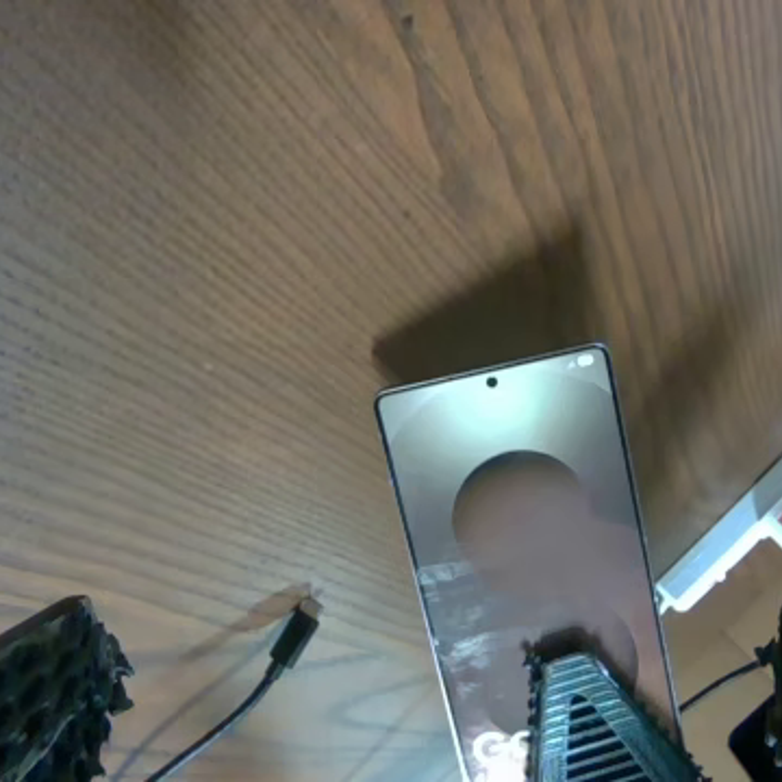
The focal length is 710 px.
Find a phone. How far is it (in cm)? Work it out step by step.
Location: (511, 474)
Endpoints: (419, 591), (644, 543)
Size in pixels = sqrt((644 - 419)^2 + (591 - 543)^2) = 230 px
Actual size: about 7.5 cm
Depth = focal length * actual size / size in pixels = 710 * 7.5 / 230 = 23.2 cm
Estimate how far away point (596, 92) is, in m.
0.223
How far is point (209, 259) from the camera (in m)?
0.181
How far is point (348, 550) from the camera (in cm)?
30.3
